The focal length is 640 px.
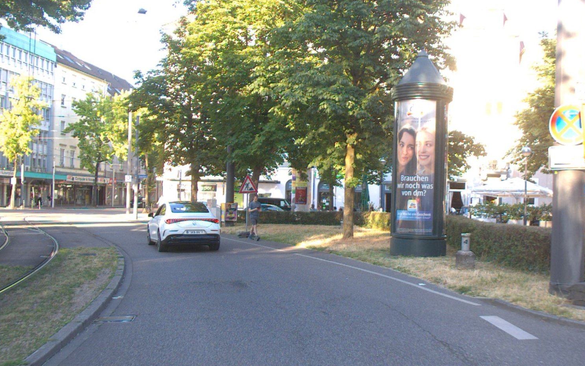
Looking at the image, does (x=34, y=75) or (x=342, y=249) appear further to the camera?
(x=34, y=75)

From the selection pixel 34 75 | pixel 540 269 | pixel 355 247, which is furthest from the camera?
pixel 34 75

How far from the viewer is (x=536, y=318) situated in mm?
8257

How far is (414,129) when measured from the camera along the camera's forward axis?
55.1 feet

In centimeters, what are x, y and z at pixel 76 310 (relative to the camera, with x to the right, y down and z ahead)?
(-300, 169, 903)

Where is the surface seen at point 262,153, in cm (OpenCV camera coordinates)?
(-137, -129, 2905)

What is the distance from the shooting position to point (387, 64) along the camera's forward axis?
68.7ft

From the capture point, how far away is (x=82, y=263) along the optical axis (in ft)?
49.9

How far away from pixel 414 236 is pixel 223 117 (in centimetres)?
1686

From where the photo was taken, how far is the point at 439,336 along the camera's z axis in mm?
7222

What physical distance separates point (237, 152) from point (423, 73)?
13676 mm

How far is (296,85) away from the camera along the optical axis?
20090 mm

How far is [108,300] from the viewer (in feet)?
32.3

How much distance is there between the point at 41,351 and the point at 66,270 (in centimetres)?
754

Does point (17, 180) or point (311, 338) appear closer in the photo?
point (311, 338)

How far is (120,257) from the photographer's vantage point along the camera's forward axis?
16758 mm

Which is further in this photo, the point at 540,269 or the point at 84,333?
the point at 540,269

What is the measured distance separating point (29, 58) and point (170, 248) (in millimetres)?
69245

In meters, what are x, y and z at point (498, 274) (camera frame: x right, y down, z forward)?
(3.82, 1.62, 11.61)

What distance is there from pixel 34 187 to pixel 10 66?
47.3 ft

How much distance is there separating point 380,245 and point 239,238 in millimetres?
7687

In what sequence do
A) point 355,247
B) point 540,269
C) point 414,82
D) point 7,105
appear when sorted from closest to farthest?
point 540,269
point 414,82
point 355,247
point 7,105

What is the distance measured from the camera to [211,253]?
62.0 feet
